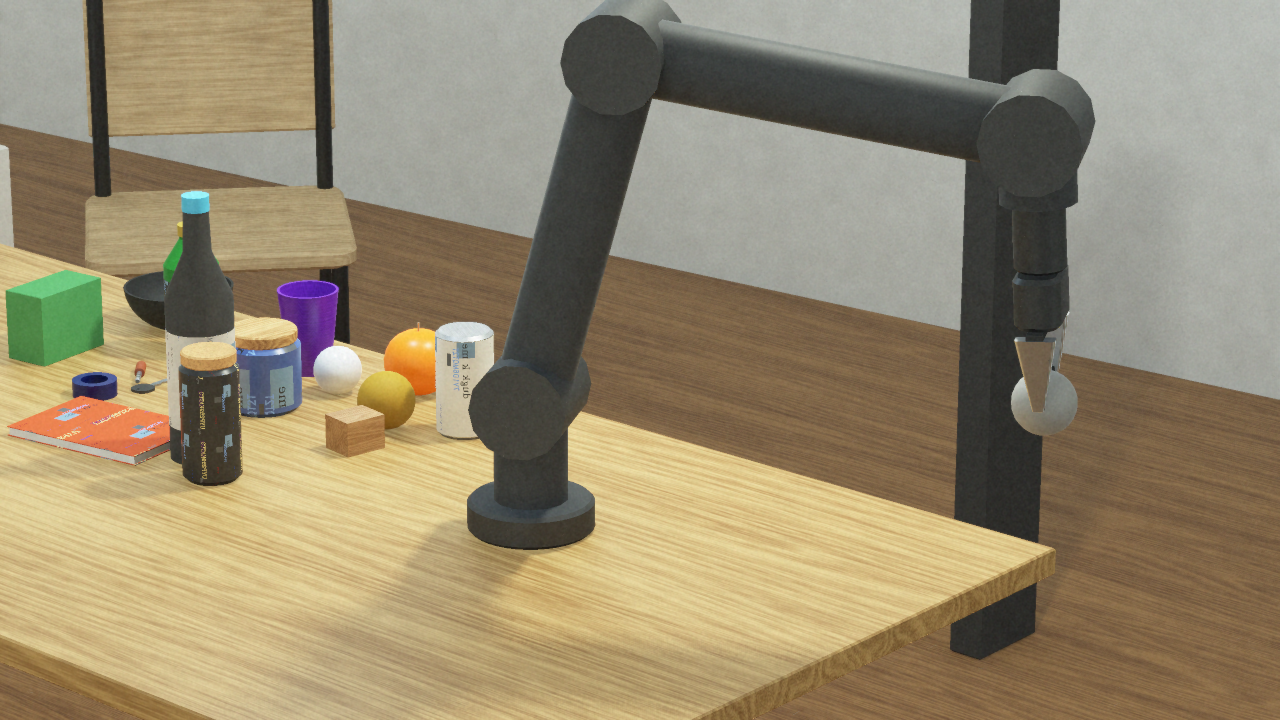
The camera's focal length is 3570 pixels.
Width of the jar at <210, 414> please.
0.06 m
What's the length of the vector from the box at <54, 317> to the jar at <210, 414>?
0.50 m
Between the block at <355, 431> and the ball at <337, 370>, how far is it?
0.19 m
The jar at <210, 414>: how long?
0.16 m
